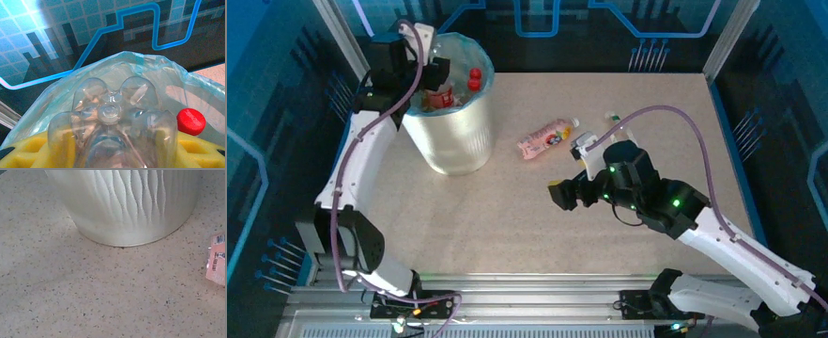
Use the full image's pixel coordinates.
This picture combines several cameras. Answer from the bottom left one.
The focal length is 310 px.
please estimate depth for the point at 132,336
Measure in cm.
38.4 centimetres
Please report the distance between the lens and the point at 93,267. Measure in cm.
46.4 centimetres
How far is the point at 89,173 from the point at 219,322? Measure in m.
0.240 metres
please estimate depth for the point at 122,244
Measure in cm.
47.1 centimetres
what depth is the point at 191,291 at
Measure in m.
0.407 metres
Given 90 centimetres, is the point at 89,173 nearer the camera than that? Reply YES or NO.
YES
